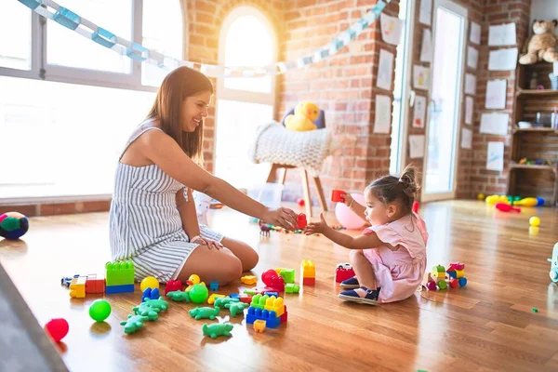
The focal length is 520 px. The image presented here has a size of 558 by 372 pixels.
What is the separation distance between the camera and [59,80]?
3.16 meters

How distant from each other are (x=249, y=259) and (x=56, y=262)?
0.76 metres

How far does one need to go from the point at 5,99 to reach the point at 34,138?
28cm

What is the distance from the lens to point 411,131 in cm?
473

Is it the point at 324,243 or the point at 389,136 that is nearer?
the point at 324,243

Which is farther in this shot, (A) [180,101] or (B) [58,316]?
(A) [180,101]

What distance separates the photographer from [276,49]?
4465 mm

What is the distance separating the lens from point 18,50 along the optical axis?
302 centimetres

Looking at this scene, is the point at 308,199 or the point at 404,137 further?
the point at 404,137

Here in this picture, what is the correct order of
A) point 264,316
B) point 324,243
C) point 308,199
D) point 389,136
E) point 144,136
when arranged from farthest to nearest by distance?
1. point 389,136
2. point 308,199
3. point 324,243
4. point 144,136
5. point 264,316

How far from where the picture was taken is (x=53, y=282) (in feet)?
5.90

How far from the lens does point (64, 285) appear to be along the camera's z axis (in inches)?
69.2

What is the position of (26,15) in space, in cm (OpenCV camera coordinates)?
(-146, -98, 302)

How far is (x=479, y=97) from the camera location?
579 centimetres

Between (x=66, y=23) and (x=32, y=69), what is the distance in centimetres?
56

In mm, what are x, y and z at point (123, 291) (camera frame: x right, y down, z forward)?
(-515, 349, 1732)

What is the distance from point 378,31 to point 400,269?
8.34 feet

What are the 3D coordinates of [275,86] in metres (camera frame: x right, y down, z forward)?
(-0.03, -0.85, 4.52)

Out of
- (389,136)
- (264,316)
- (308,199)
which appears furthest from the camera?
(389,136)

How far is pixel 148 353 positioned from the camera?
4.03 feet

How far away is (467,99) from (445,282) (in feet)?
13.6

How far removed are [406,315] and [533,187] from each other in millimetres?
4719

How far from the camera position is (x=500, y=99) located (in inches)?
221
